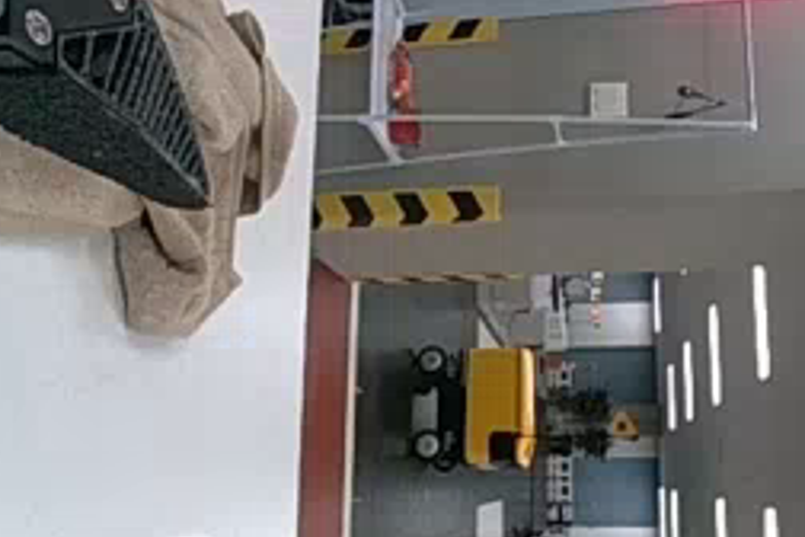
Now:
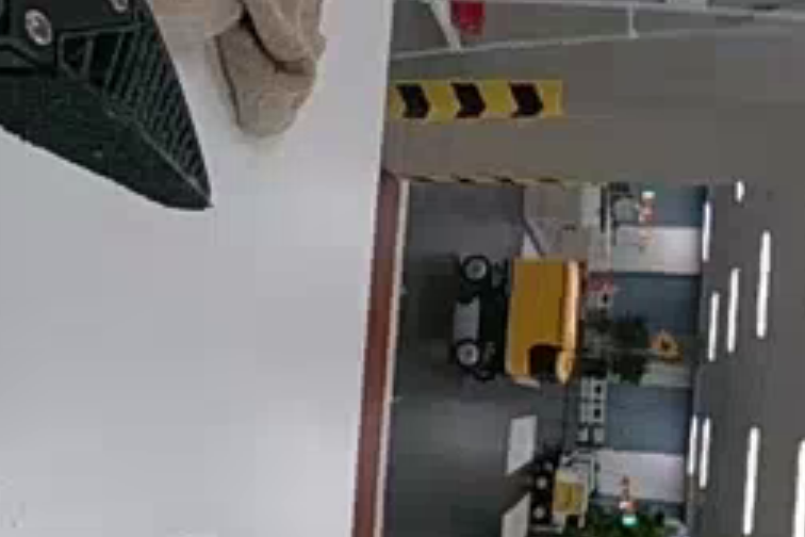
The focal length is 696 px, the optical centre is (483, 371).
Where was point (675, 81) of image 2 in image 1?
[605, 184]
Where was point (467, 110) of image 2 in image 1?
[411, 217]
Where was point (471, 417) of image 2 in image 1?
[434, 508]
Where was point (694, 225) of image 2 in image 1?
[644, 299]
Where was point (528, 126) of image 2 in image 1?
[469, 230]
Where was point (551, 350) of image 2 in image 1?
[510, 436]
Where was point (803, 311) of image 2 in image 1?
[754, 380]
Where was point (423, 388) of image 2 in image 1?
[382, 484]
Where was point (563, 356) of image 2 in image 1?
[523, 442]
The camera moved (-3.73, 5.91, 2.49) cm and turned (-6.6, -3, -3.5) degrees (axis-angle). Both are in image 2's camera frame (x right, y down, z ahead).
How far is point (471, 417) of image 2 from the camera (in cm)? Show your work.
Match in image 1: (434, 508)
Lens distortion: small
Corrected for the turn = (434, 508) rotated by (6.6, 3, 3.5) degrees = (465, 424)
Shift in y = 424 − 417 = 7 px, too small to triangulate
Estimated depth ≈ 504.7 cm
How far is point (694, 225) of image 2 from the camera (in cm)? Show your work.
Match in image 1: (644, 299)
Lens distortion: small
Corrected for the turn = (644, 299) rotated by (6.6, 3, 3.5) degrees = (693, 227)
Shift in y = 227 − 225 = 2 px, too small to triangulate
Estimated depth ≈ 1269.4 cm
